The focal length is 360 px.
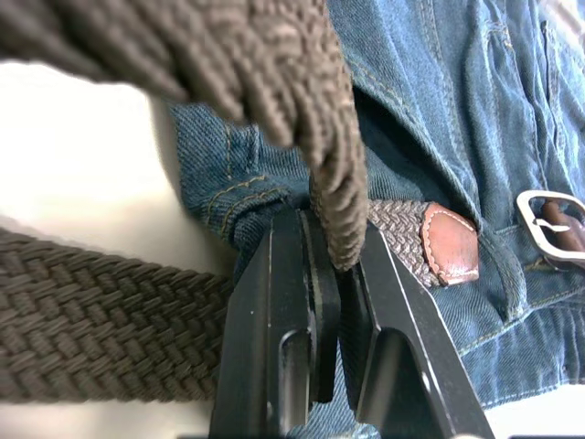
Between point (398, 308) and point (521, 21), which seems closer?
point (398, 308)

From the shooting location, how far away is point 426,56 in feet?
0.614

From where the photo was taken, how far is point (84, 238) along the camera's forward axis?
8.6cm

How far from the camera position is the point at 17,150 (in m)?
0.082

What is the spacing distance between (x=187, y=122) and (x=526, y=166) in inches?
8.05

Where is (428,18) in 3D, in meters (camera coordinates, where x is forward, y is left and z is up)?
(0.200, -0.078, 0.111)

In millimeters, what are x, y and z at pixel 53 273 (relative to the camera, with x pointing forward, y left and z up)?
(76, 50, -12)

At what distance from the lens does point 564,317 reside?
0.198 metres

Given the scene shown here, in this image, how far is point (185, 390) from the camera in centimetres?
8.5

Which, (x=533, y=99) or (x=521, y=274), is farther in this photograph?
(x=533, y=99)

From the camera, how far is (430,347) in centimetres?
5.6

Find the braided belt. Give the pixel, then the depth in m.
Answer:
(110, 325), 0.079 m

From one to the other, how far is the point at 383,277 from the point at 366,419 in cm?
2.6

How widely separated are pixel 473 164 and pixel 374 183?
0.097 m

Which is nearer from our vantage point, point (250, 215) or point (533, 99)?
point (250, 215)

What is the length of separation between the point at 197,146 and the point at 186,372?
5.8cm

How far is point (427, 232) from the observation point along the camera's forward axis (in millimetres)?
126

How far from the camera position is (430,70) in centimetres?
18.6

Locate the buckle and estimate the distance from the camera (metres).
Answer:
[550,212], 0.200 metres
